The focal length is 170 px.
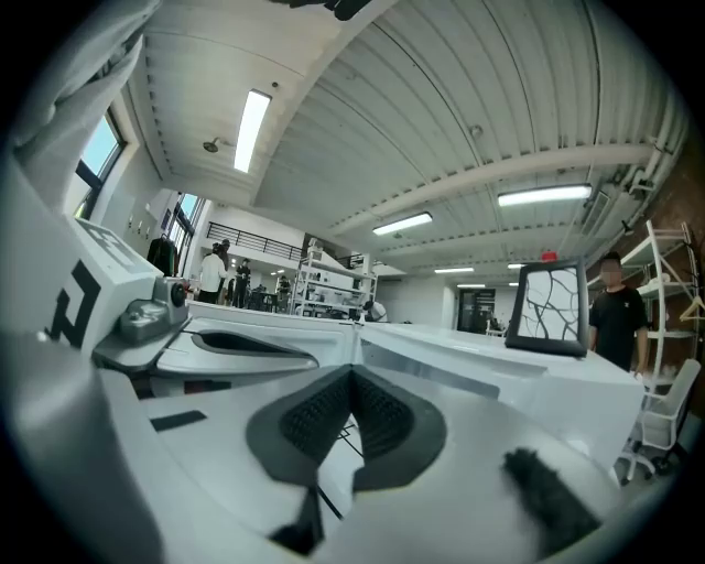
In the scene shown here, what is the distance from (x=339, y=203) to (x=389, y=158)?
4.084 feet

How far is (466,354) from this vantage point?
0.571 ft

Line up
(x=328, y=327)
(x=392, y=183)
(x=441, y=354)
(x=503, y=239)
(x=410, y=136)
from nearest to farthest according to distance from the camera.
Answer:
(x=441, y=354), (x=328, y=327), (x=410, y=136), (x=392, y=183), (x=503, y=239)

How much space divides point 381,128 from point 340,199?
1.421 m

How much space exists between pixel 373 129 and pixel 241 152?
1.448m

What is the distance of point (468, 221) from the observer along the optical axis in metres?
2.574

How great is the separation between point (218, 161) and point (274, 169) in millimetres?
933

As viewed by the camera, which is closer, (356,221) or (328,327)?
(328,327)

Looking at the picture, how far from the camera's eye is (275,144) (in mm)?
1437

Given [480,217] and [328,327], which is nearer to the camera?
[328,327]

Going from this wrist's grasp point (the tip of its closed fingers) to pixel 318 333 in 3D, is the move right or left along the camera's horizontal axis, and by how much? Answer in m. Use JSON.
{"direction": "left", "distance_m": 0.067}

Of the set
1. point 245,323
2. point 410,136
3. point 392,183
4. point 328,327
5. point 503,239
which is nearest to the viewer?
point 245,323

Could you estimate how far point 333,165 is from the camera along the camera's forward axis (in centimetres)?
194.8

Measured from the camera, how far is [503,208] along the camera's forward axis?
6.542 ft

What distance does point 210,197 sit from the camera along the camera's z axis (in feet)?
7.497

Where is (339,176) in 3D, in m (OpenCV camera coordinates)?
(-0.224, -1.492, 2.143)

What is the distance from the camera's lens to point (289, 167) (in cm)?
198.9

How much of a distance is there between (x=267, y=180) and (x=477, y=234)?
397.9 centimetres

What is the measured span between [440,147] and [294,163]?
6.025 feet

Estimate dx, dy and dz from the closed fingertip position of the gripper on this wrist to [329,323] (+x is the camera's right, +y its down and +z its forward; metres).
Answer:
(-0.046, 0.034, 0.229)

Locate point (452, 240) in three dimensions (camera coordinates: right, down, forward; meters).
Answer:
(2.094, -0.876, 3.257)

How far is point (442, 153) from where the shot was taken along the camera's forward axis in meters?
1.514

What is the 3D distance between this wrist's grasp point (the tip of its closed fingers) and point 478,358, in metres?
0.166

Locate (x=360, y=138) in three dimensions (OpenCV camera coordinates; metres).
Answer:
(0.058, -1.587, 1.510)

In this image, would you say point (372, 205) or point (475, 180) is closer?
point (475, 180)

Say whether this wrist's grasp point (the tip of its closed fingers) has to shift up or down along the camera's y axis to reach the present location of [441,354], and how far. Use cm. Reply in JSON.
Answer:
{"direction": "down", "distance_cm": 4.7}

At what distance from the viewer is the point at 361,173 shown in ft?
6.718
